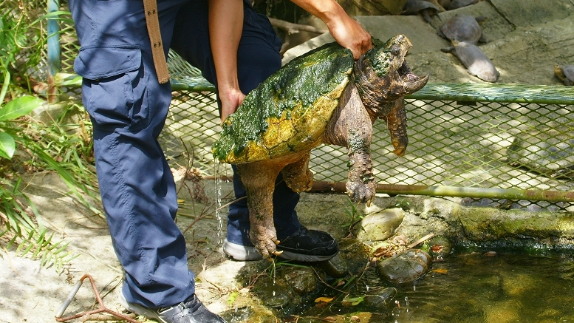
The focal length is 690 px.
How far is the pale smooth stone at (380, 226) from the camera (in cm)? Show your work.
Opposite edges: (356, 233), (403, 217)
Physical size: about 21.9 cm
Apparent size = sqrt((403 - 356)^2 + (233 - 217)^2) = 50 px
Depth = focal length * physical size / apparent size = 690 * 21.9 / 50 = 302.2 cm
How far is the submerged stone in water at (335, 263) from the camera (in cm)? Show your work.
Opposite edges: (325, 272), (345, 262)
Physical size: about 9.0 cm
Apparent size = sqrt((345 - 325)^2 + (272 - 262)^2) = 22 px
Depth = focal length * physical size / apparent size = 690 * 9.0 / 22 = 282.3 cm
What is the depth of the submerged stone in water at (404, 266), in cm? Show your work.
Opposite edges: (381, 277), (430, 256)
Physical size: about 21.8 cm
Apparent size = sqrt((430 - 381)^2 + (277 - 256)^2) = 53 px
Depth = focal length * physical size / apparent size = 690 * 21.8 / 53 = 283.8 cm
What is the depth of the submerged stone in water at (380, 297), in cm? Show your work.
Opposite edges: (364, 297), (396, 292)
Physical size: about 12.6 cm
Apparent size = sqrt((396 - 364)^2 + (297 - 292)^2) = 32 px
Depth = focal length * physical size / apparent size = 690 * 12.6 / 32 = 271.7 cm
